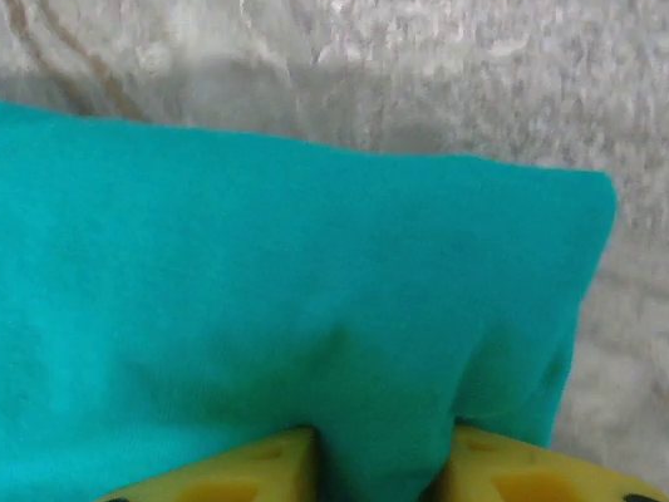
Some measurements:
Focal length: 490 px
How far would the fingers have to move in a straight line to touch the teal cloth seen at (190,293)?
about 0.045 meters
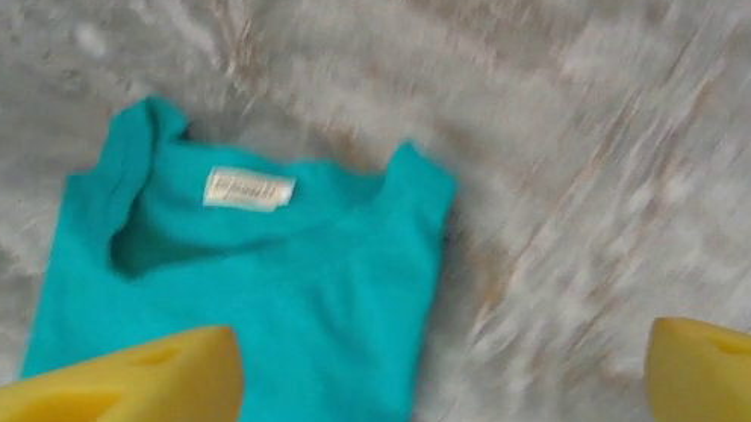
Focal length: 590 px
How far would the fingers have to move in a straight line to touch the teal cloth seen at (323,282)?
about 0.178 meters
